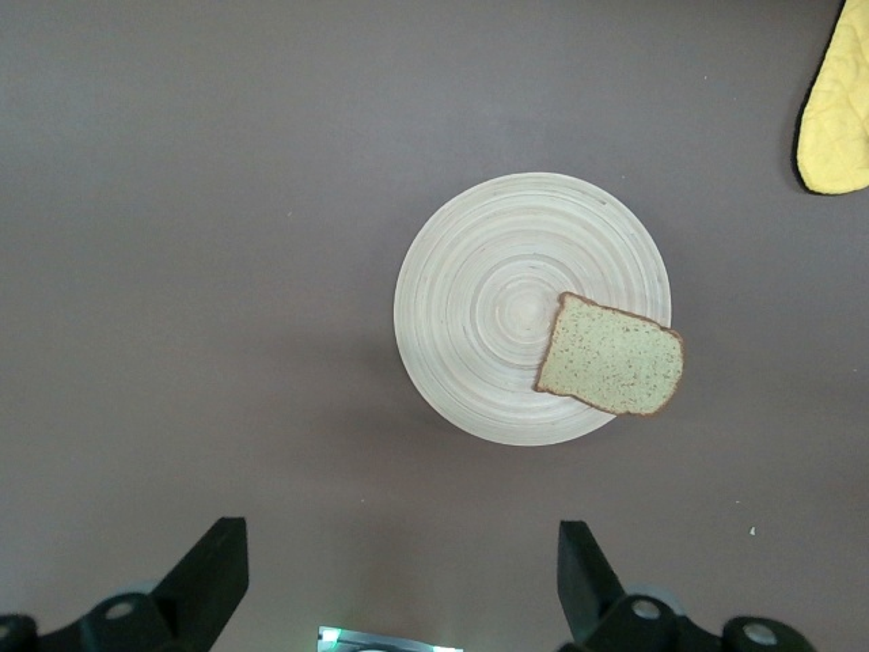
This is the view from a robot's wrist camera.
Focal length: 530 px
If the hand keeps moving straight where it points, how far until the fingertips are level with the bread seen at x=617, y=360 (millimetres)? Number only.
395
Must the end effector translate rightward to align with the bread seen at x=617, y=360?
yes
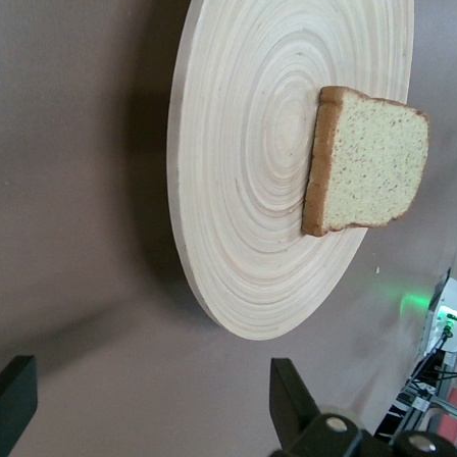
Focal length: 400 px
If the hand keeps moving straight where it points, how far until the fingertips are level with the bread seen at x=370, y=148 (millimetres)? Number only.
166
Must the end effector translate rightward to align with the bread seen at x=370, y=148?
yes
